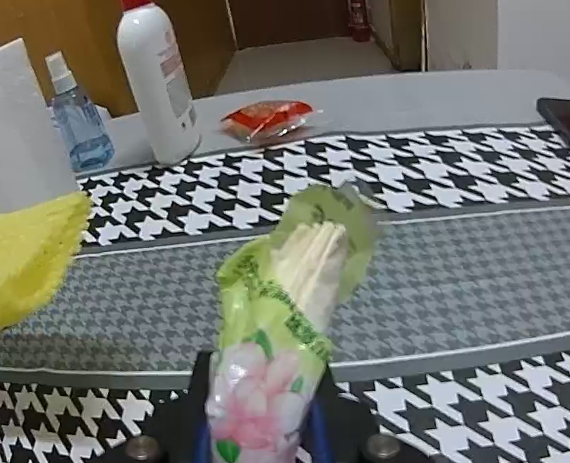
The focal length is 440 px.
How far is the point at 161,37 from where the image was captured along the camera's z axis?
33.0cm

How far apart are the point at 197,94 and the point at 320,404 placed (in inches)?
99.16

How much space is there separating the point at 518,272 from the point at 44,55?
1.562m

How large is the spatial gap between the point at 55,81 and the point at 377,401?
39.2 cm

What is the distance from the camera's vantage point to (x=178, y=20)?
211.3 centimetres

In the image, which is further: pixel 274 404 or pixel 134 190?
pixel 134 190

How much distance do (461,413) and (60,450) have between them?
191 millimetres

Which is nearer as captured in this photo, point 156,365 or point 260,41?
point 156,365

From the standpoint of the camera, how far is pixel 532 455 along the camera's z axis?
0.141 meters

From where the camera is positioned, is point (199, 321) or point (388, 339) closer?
point (388, 339)

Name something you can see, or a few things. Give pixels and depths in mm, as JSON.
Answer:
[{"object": "desk", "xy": [507, 267], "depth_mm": 226}, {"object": "sleeve", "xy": [6, 260], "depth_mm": 139}]

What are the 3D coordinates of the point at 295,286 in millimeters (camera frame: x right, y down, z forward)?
(3, 14, 108)

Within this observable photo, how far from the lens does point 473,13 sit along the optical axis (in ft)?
4.082

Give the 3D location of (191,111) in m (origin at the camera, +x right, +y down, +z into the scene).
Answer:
(-0.087, -0.113, 0.390)

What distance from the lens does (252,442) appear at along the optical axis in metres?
0.089

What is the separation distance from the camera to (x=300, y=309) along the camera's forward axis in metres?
0.104

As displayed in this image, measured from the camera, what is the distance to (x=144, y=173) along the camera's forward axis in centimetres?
38.4

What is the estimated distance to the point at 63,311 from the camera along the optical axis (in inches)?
9.97
